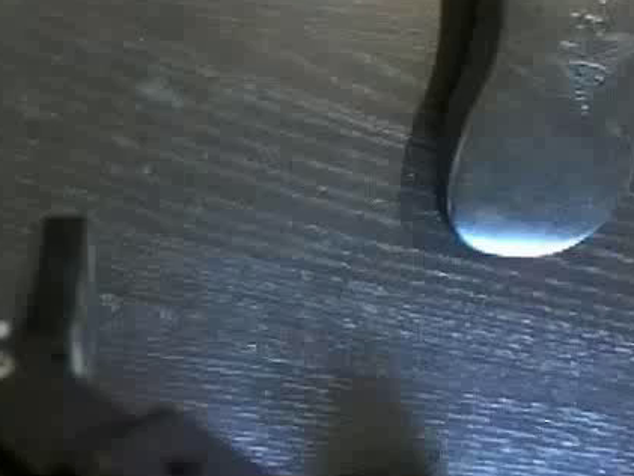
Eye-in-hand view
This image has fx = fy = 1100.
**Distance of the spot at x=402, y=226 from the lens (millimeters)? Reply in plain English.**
Looking through the camera, the spot at x=402, y=226 is about 484 mm away.

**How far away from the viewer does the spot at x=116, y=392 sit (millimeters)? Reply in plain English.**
Along the camera's viewing axis, the spot at x=116, y=392 is 484 mm out.

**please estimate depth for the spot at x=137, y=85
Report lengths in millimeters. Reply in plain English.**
The spot at x=137, y=85 appears at a camera distance of 448 mm.

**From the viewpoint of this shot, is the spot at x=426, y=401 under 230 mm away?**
nope

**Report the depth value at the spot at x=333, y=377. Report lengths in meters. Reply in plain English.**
The spot at x=333, y=377 sits 0.499 m from the camera.

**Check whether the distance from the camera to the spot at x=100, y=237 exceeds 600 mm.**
nope

